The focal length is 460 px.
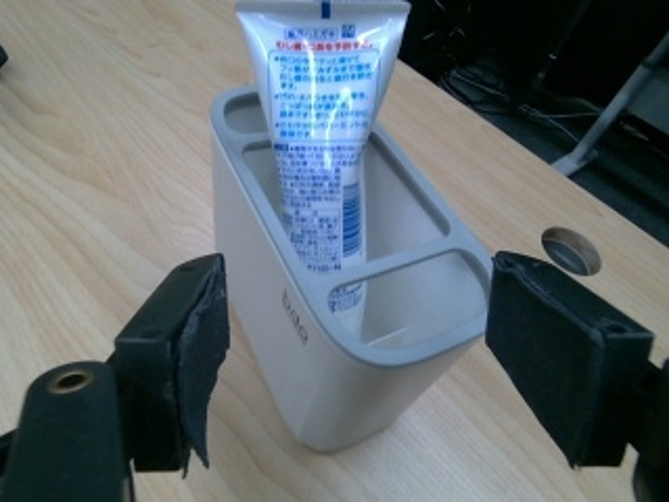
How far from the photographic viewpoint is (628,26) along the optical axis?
1.635 m

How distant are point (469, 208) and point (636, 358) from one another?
32.1 cm

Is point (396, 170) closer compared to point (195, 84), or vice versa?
point (396, 170)

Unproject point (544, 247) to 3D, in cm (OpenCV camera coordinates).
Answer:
(17.4, -0.3, 38.2)

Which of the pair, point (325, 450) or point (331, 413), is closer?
point (331, 413)

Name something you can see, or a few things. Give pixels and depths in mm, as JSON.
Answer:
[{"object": "tube", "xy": [323, 116], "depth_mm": 165}, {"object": "holder", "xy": [318, 354], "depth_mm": 158}]

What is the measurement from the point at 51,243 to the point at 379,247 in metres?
0.200

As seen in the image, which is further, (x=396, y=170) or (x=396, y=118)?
(x=396, y=118)

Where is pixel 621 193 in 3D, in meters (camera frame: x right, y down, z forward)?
(1.004, -0.201, 1.610)

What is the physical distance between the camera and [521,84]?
71.14 inches

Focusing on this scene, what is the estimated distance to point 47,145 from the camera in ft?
1.054

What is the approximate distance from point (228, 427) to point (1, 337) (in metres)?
0.129

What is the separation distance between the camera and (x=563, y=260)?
37.8 centimetres

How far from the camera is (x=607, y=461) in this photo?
0.073 metres

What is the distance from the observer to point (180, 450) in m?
0.068

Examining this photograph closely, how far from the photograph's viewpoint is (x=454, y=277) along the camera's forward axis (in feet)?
0.617

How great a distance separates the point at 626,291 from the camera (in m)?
0.353

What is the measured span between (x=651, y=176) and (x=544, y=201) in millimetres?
1656
